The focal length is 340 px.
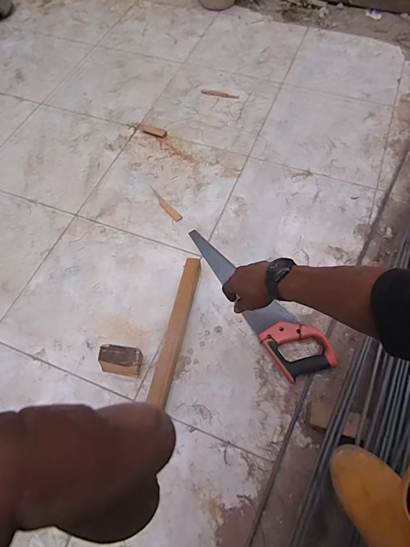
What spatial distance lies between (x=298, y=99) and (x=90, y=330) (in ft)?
3.327

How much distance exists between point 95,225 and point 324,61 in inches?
41.38

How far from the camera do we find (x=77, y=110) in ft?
3.882

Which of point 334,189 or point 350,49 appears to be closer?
point 334,189

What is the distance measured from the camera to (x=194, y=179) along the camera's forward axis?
3.370ft

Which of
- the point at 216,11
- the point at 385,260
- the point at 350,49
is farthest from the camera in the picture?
the point at 216,11

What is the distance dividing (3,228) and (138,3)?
120.9 centimetres

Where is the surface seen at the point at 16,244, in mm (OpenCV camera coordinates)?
(-517, -78, 939)

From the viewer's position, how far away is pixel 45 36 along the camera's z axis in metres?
1.389

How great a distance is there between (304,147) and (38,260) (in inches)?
33.70

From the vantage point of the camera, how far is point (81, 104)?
1.197 metres

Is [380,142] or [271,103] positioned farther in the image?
[271,103]

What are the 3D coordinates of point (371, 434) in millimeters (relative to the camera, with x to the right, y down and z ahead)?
(311, 301, 639)

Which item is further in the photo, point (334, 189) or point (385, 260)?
point (334, 189)

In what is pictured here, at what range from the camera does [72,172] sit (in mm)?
1051

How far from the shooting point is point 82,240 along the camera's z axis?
0.942 m

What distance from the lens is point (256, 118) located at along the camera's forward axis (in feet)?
3.736

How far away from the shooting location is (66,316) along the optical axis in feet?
2.749

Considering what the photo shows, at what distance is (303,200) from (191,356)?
0.540m

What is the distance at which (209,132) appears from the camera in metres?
1.123

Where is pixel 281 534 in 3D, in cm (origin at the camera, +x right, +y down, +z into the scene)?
(13.8, 47.2, 62.0)

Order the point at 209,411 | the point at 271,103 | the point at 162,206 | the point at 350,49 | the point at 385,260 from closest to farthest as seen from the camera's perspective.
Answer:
the point at 209,411
the point at 385,260
the point at 162,206
the point at 271,103
the point at 350,49

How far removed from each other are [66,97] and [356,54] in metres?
1.081
